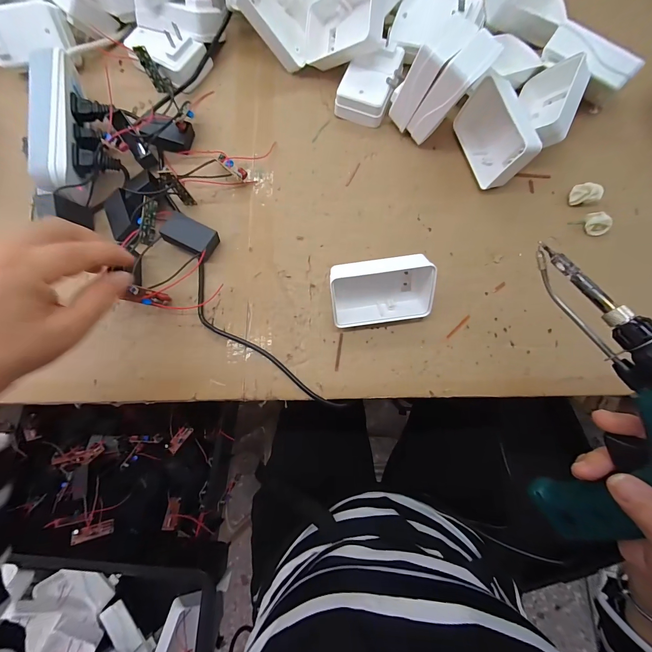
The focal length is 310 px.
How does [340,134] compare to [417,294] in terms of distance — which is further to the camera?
[340,134]

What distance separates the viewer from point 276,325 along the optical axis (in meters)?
0.304

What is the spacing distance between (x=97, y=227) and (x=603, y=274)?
0.543 m

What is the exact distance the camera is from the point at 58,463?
19.68 inches

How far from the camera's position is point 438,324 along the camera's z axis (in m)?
0.298

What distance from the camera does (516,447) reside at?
43.4 cm

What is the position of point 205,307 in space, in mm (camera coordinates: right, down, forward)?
(-121, -18, 308)

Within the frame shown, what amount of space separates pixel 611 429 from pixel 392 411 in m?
0.813

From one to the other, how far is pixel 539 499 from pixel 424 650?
145 millimetres

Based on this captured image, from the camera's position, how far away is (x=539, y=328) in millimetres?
293

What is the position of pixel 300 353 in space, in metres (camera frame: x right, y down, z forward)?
(-0.024, 0.027, 0.296)

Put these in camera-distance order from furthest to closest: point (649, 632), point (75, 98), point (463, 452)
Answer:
point (463, 452), point (75, 98), point (649, 632)

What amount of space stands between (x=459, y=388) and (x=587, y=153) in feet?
0.965

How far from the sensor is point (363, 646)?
0.184 m

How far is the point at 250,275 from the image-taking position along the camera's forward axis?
0.317m

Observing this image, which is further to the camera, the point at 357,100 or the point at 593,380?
the point at 357,100

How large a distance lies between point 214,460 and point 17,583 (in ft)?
0.843

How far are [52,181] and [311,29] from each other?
32.2 centimetres

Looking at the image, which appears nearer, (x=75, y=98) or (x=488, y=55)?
(x=488, y=55)

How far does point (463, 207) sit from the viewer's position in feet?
1.045

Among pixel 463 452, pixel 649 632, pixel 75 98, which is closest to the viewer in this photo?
pixel 649 632

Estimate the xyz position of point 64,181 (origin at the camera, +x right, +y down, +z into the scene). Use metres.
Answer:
(-0.253, -0.140, 0.299)

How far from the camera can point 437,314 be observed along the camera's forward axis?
300 mm
